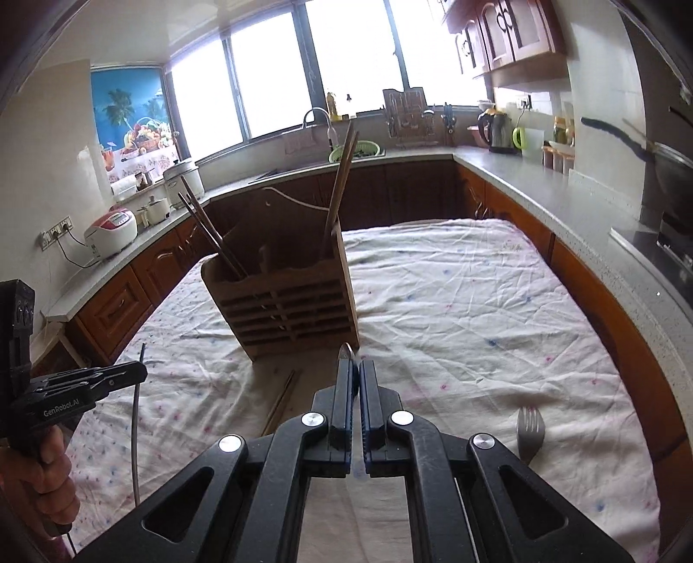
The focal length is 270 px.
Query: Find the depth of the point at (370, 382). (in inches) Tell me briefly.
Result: Close to 4.0 inches.
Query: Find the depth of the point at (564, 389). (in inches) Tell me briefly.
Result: Close to 7.6 inches.
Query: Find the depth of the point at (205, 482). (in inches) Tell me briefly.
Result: Close to 2.0 inches.
